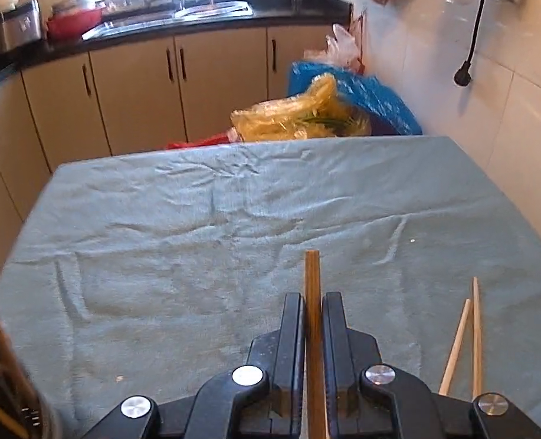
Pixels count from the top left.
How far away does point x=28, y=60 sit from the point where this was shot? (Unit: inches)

Maybe 47.1 in.

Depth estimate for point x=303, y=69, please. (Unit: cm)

Roughly 94.0 cm from the viewpoint.

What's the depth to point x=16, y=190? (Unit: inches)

Somewhere near 48.6 in.

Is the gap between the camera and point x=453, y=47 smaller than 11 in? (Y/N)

N

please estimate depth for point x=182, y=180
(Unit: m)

Maybe 0.508 m.

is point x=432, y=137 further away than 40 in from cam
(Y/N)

N

